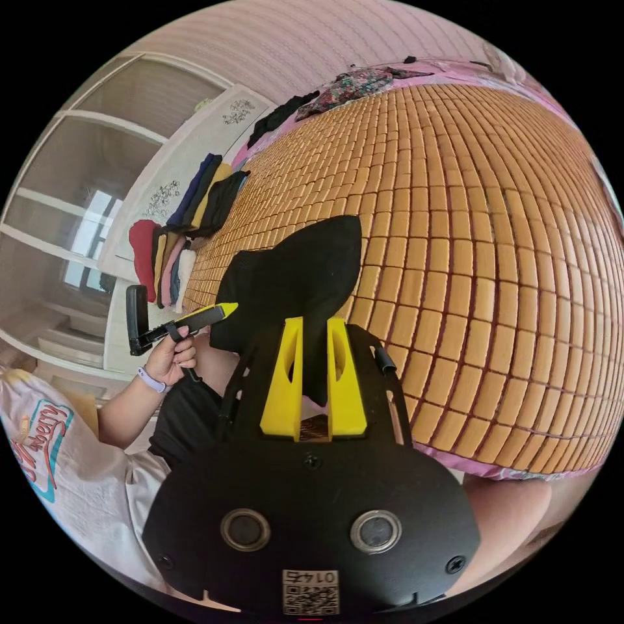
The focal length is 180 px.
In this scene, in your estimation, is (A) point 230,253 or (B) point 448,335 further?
(A) point 230,253

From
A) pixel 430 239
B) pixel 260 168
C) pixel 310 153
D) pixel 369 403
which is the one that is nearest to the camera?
pixel 369 403

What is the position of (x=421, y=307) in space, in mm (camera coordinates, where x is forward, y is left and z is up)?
(162, -108, 9)

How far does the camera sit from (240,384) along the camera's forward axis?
7.2cm

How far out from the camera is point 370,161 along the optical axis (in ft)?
0.812

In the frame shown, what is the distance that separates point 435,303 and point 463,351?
5.3 cm

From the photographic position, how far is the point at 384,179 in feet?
0.725

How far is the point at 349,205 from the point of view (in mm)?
249

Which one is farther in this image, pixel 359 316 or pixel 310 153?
pixel 310 153

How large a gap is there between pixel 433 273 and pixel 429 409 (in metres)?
0.133

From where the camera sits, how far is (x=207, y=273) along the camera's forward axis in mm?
565

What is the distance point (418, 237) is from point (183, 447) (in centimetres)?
49.7

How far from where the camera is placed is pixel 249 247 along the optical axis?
406 mm

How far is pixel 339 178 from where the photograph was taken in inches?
11.01

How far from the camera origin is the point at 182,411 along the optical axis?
289mm

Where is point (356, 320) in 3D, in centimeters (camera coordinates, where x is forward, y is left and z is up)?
(20.4, -5.0, -0.5)

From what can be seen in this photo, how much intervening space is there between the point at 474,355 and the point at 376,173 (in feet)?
0.964

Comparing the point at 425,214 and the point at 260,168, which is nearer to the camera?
the point at 425,214

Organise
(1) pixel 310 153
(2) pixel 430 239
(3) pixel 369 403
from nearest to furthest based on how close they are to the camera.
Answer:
(3) pixel 369 403, (2) pixel 430 239, (1) pixel 310 153

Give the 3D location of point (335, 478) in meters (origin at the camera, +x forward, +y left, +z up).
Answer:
(0.038, -0.006, -0.045)

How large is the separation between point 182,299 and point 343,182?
83.2 cm

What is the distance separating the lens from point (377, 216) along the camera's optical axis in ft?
0.706

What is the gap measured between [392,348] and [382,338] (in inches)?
0.60
